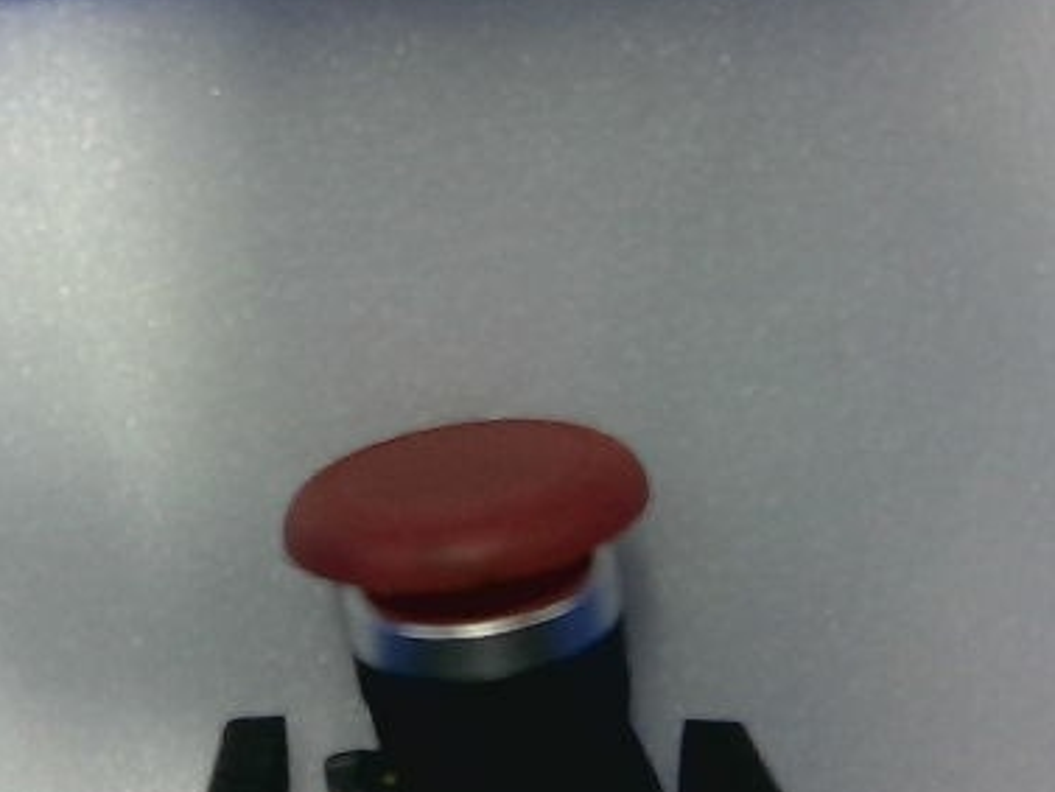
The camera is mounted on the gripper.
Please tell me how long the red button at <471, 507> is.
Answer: about 1.8 inches
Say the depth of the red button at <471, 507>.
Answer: about 6.0 inches
